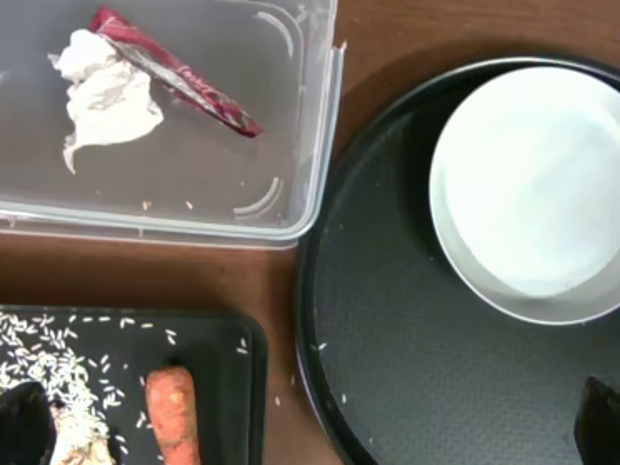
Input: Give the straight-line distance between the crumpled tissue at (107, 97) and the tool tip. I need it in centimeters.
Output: 30.4
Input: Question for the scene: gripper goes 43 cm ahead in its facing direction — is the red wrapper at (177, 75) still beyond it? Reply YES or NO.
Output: NO
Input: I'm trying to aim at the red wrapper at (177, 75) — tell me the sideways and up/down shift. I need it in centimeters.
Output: left: 9.1 / up: 0.1
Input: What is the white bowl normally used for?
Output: Holding or serving food
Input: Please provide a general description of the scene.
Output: A brown wooden surface holds a clear plastic container, a round black tray and a dark tray with rounded corners. The container holds a crumpled white tissue and a red wrapper, while a white bowl rests on the round tray. The remaining tray holds scattered white grains resembling rice and an orange item resembling a carrot.
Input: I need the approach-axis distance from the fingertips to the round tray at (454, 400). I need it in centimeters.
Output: 21.9
